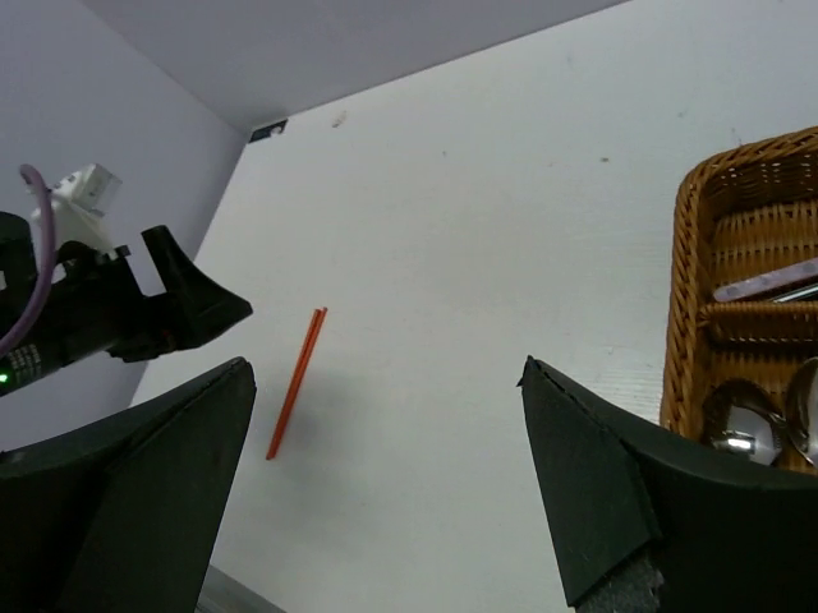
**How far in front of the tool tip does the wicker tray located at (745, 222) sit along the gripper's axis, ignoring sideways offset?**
approximately 8 inches

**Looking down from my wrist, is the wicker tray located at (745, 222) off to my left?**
no

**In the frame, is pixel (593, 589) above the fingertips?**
no

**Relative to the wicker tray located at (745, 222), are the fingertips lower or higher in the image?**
lower

